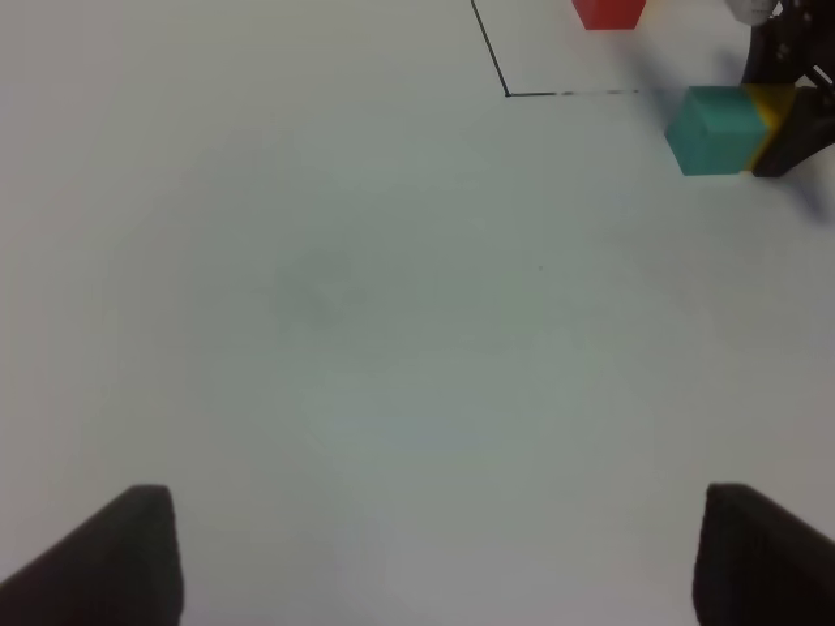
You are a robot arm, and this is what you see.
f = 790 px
Query: How far away does the teal cube at (718, 131) sit from the point where this was shot? Report lengths in cm.
Result: 44.1
Query: How wide is the teal cube at (718, 131), so I know how far to open the claw? Report lengths in cm.
Result: 5.9
